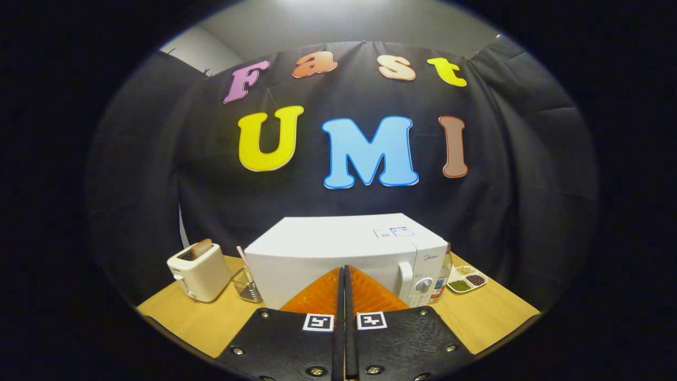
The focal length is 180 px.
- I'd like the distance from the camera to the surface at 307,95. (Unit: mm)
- 645 millimetres
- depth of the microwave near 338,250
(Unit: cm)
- 29.7 centimetres
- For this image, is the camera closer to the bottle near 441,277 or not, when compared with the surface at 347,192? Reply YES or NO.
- YES
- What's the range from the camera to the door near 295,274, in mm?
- 278 millimetres
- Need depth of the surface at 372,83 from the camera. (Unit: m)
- 0.619 metres
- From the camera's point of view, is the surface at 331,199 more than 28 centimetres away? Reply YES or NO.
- YES
